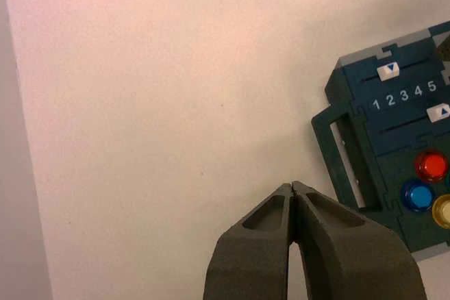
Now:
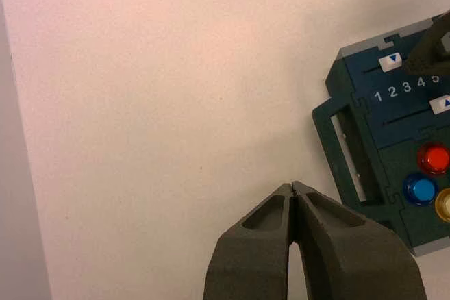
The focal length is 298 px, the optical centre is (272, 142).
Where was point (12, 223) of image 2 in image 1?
[14, 227]
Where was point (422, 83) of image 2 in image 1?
[419, 91]
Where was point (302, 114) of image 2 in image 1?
[302, 120]
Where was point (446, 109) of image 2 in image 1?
[443, 118]
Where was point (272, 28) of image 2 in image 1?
[273, 35]
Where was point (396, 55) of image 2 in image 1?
[393, 64]
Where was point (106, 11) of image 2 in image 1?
[109, 18]
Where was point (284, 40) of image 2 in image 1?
[285, 47]
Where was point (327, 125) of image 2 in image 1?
[326, 131]
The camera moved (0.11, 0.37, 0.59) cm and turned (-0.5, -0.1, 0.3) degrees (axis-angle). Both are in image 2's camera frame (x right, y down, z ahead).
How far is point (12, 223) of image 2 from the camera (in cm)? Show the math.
Same point in image 1: (14, 227)
Lens distortion: small
With the camera's turn undone = (14, 227) rotated by (0.5, 0.1, -0.3) degrees = (16, 225)
Parallax in x = 16 - 12 = 4 px, too small to triangulate
Depth ≈ 39.5 cm
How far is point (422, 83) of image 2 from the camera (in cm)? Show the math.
Same point in image 1: (419, 91)
Lens distortion: small
With the camera's turn undone = (419, 91) rotated by (0.5, 0.1, -0.3) degrees = (420, 88)
Parallax in y = 88 - 83 = 5 px, too small to triangulate
Depth ≈ 29.6 cm
